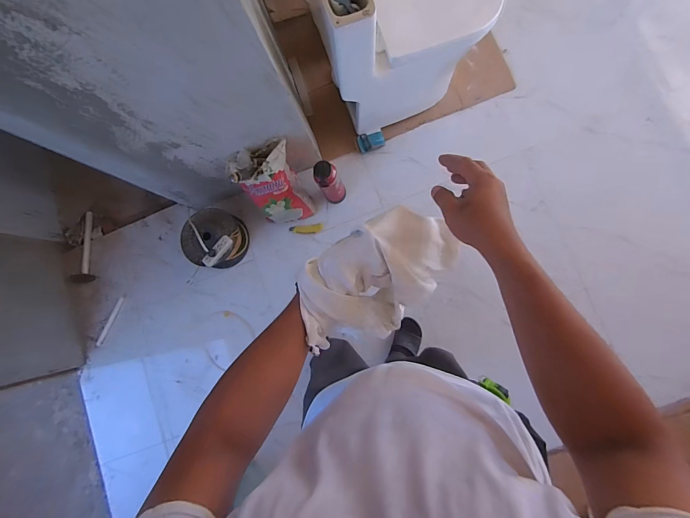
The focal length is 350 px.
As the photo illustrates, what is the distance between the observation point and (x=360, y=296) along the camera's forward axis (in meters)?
0.55

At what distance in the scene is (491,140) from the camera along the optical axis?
4.976 feet

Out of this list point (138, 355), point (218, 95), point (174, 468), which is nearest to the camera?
point (174, 468)

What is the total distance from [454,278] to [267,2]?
1720 millimetres

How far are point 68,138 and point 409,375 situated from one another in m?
1.11

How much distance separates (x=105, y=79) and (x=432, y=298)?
1.29m

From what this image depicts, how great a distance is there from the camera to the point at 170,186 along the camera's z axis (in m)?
1.32

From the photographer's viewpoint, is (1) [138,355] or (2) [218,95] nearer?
(2) [218,95]

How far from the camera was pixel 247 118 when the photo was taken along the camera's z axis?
3.692ft

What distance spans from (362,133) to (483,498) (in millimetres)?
1474

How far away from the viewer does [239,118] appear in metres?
1.11

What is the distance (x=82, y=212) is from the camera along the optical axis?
6.019 feet

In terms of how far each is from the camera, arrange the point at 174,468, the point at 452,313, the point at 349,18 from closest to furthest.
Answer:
the point at 174,468 < the point at 349,18 < the point at 452,313

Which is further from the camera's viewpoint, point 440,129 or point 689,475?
point 440,129

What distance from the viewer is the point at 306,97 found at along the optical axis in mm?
1651

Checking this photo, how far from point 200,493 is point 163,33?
0.87 m

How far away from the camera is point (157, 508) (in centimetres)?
31.2

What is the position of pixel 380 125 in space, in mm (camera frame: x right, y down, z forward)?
(161, -598, 1547)

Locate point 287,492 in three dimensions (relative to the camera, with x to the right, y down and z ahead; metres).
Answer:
(-0.046, 0.188, 0.279)

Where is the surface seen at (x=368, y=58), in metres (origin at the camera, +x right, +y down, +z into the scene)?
(0.070, -0.594, 1.028)

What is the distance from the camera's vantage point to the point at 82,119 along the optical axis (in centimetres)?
90.4

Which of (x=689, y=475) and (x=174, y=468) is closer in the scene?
(x=689, y=475)

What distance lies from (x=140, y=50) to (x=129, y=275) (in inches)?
51.26
